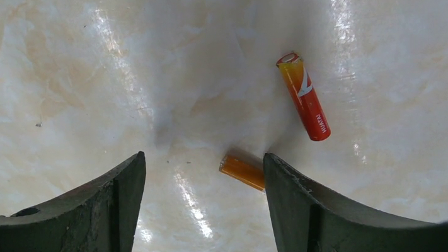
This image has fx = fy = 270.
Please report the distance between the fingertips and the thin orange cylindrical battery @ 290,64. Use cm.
7 centimeters
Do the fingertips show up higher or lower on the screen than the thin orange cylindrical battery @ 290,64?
lower
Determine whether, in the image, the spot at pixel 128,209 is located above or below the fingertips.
below
